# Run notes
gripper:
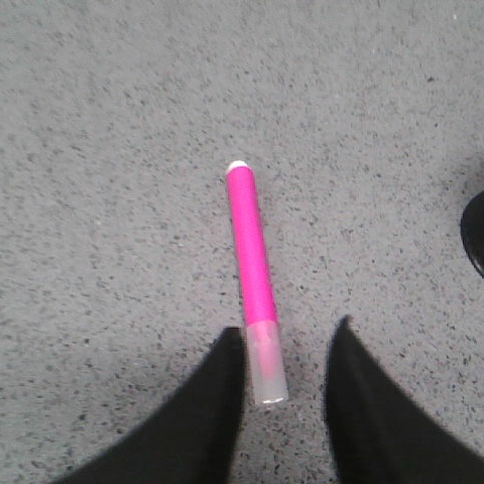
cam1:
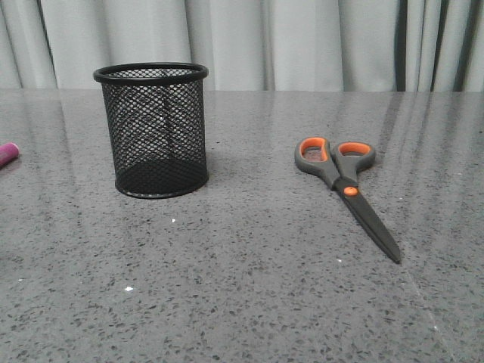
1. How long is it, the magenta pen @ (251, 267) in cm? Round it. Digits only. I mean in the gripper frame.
13
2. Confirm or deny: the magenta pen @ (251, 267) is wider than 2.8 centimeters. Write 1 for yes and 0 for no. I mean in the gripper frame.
0
